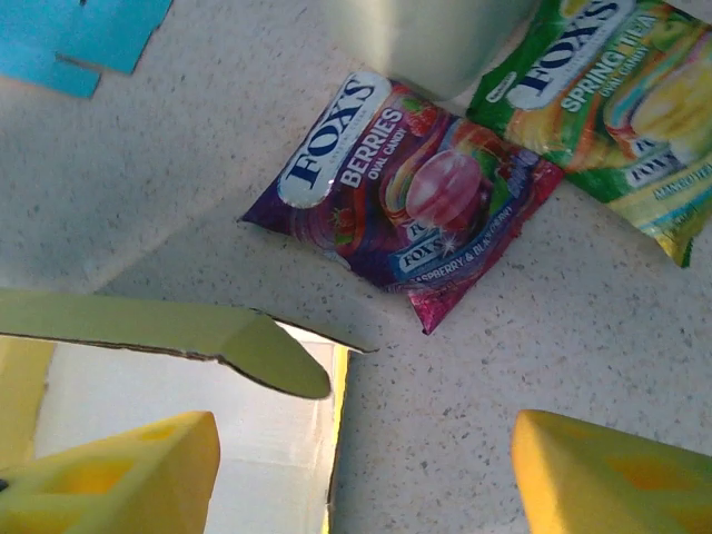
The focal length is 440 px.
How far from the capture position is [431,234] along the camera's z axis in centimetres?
23.9

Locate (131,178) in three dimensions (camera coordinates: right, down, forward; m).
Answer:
(-0.161, -0.066, 0.307)

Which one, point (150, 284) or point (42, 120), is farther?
point (42, 120)

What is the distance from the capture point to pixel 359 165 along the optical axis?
238mm

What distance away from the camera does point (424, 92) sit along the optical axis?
0.285m

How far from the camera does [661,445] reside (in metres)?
0.072

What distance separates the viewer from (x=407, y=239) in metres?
0.245

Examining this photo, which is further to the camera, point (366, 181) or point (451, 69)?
point (451, 69)

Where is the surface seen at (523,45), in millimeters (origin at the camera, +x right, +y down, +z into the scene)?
(109, -149, 285)

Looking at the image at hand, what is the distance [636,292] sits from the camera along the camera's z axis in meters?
0.254

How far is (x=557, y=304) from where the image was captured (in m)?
0.257

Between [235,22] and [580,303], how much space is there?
31.5cm

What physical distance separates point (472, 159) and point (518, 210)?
0.137 feet

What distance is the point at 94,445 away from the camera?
7.5 cm

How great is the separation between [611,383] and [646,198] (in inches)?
4.12

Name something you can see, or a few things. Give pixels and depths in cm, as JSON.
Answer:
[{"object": "purple sweet bag", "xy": [407, 213], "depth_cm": 24.3}, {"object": "green sweet bag", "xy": [622, 100], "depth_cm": 24.8}]

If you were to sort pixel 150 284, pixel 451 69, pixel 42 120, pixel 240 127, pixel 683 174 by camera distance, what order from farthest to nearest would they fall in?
pixel 42 120 > pixel 240 127 > pixel 150 284 > pixel 451 69 > pixel 683 174

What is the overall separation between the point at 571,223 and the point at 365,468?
0.629 feet
